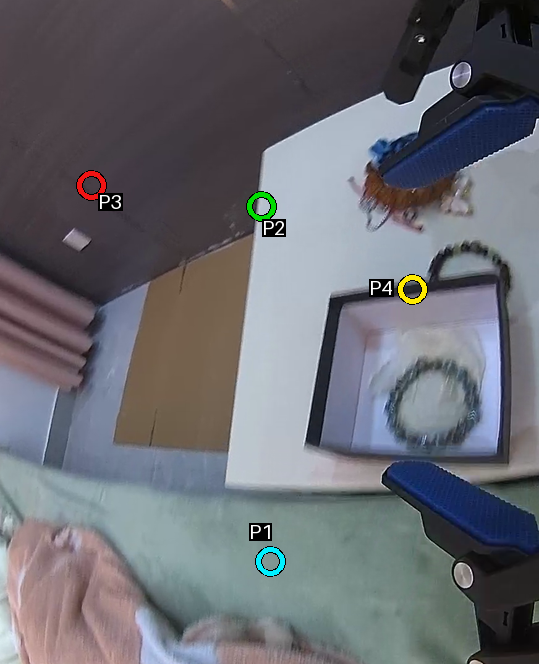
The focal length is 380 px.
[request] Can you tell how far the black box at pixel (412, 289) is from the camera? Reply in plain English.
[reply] That's 22.8 cm.
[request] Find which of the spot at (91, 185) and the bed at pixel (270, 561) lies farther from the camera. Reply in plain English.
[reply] The spot at (91, 185) is more distant.
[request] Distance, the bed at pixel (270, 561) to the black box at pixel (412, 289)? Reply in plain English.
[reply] roughly 23.3 cm
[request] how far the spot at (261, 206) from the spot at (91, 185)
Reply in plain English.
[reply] Straight line: 87.7 cm.
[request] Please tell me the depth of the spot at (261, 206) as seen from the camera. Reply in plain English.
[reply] 46.0 cm.
